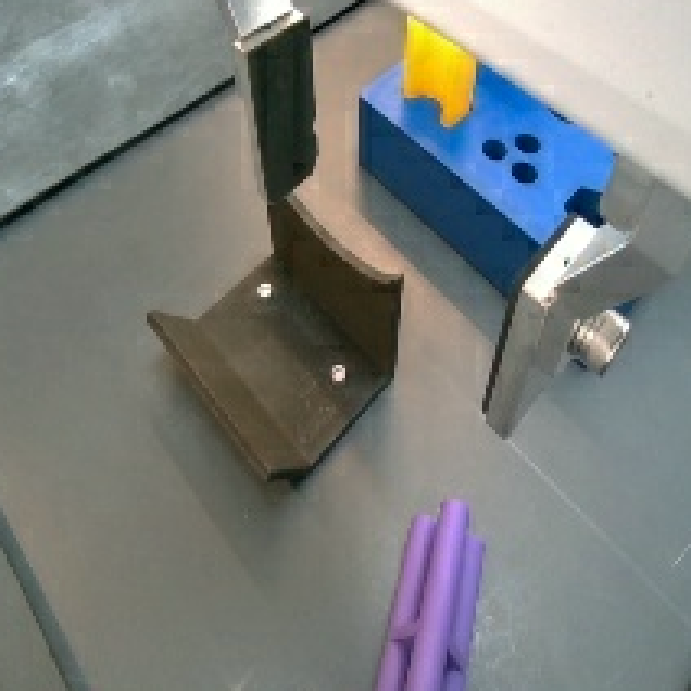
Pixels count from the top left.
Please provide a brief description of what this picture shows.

The picture shows a robotic gripper above a grey surface holding a dark bracket-like part, a blue block with holes, a yellow piece and a purple part made of parallel rods.

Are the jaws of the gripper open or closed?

The jaws of the gripper are open.

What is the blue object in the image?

It is a rectangular block with several holes in its top face.

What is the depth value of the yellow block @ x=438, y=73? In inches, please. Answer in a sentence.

Relative to the camera, the yellow block @ x=438, y=73 sits at a depth of 15.3 inches.

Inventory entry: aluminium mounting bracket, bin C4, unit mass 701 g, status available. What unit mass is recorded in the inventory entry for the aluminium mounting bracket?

The recorded unit mass is 701 g.

